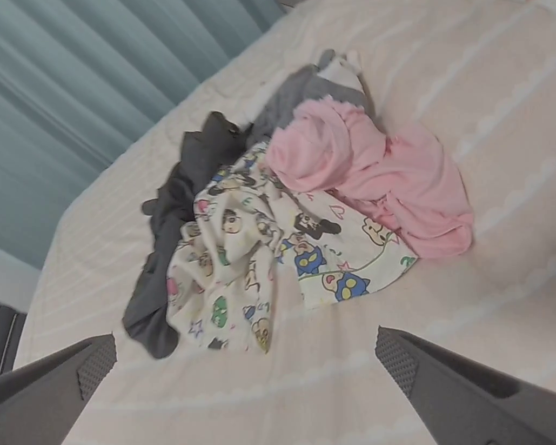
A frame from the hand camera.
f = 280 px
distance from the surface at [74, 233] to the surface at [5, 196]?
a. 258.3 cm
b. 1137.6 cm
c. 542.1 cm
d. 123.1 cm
d.
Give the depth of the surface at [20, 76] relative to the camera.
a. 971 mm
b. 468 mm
a.
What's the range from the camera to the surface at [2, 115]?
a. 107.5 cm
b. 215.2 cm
a.
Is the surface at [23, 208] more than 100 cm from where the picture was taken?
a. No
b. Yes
b.
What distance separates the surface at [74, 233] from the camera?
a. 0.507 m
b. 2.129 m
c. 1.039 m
c.
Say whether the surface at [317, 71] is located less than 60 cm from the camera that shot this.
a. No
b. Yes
b.
